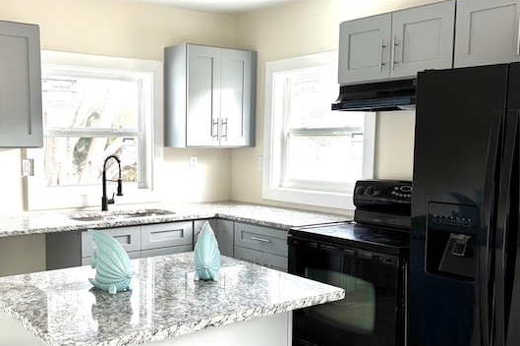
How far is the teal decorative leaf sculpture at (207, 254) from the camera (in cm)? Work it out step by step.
Endpoints: (207, 221), (207, 281)
Real size ≈ 22.3 cm
Size in the image = 281 - 221 = 60 px
Focal length ≈ 590 px
Distance = focal length × real size / size in the image = 590 × 22.3 / 60 = 219.3 cm
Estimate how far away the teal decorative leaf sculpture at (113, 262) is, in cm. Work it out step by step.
Endpoints: (108, 233), (110, 294)
Real size ≈ 21.3 cm
Size in the image = √((110 - 108)² + (294 - 233)²) = 61 px
Distance = focal length × real size / size in the image = 590 × 21.3 / 61 = 206.0 cm
